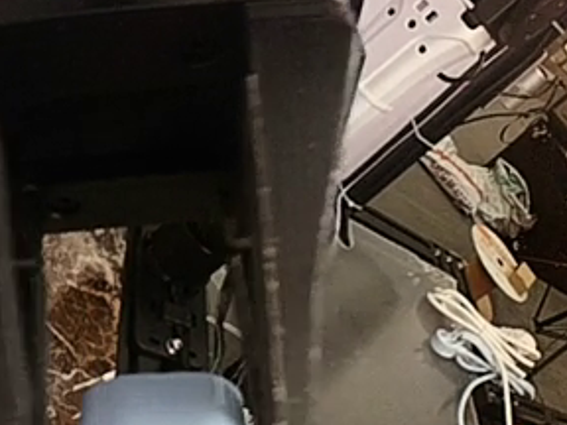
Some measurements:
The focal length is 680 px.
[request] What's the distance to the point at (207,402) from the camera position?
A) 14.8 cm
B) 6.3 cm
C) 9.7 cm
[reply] C
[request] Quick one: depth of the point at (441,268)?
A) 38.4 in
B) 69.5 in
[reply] A
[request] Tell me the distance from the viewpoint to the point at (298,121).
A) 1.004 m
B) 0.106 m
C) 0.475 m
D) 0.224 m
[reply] B
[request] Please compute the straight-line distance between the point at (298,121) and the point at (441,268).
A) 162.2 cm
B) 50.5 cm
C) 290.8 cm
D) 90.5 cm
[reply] D
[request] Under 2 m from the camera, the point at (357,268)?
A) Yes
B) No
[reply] A
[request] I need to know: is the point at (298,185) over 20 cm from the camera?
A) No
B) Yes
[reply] A
